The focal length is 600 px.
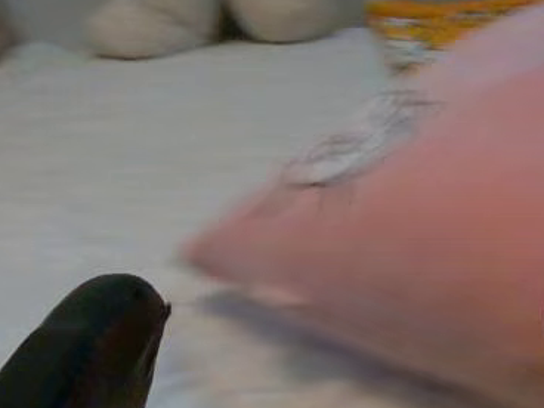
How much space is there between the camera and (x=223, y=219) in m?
0.331

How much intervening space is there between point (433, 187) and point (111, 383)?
7.47 inches

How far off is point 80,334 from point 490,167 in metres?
0.198

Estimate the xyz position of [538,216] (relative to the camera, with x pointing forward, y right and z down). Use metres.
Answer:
(0.214, 0.098, 0.005)

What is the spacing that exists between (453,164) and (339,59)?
71.3cm

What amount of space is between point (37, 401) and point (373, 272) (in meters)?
0.199

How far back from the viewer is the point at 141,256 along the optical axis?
445mm

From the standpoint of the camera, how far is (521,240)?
212mm

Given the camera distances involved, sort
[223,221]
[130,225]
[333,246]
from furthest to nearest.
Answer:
[130,225]
[223,221]
[333,246]

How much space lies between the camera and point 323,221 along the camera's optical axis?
27.2 centimetres

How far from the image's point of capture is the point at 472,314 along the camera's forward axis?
0.220 meters

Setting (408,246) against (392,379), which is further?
(392,379)

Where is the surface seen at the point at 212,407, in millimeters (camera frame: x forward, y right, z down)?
(294, -30, 101)

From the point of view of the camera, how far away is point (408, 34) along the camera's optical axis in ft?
3.279

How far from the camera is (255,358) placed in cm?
32.1

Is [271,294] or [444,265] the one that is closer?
[444,265]

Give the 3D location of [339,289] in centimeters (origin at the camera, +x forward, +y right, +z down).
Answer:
(26.7, 3.0, 3.9)

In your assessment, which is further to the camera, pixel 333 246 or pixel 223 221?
pixel 223 221

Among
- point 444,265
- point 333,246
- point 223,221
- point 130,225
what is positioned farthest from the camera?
point 130,225

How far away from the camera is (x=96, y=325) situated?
0.080 m

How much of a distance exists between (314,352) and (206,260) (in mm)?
79

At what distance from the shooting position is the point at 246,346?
33.1 centimetres

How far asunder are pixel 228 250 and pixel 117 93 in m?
0.640
